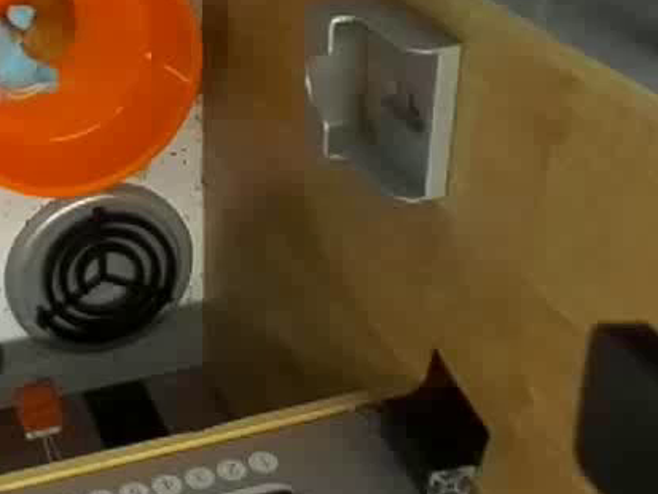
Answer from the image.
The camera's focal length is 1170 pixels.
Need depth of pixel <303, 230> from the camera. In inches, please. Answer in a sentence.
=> The camera is separated from pixel <303, 230> by 25.8in.
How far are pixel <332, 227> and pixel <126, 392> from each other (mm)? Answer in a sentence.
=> A straight line from pixel <332, 227> to pixel <126, 392> would be 270mm long.
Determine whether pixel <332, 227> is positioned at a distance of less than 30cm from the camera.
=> No.
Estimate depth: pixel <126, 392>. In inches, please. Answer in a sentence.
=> From the viewpoint of this photo, pixel <126, 392> is 32.4in away.
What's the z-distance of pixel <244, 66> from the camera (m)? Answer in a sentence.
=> The camera sees pixel <244, 66> at a depth of 0.683m.
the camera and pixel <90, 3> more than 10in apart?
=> Yes.
